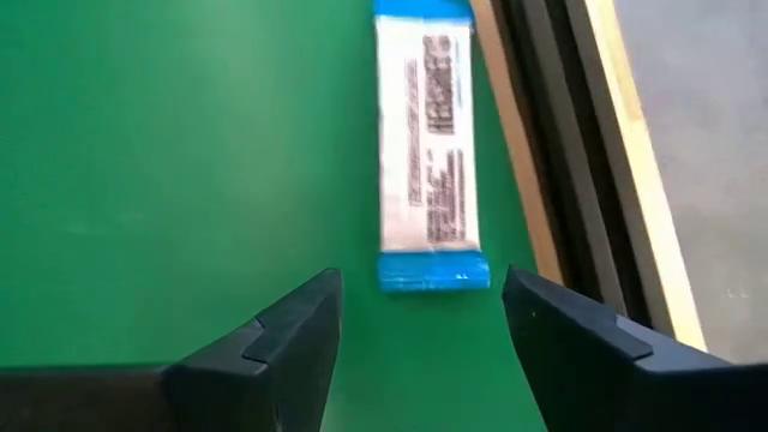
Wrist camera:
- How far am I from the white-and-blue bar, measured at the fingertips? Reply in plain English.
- 4.1 cm, roughly.
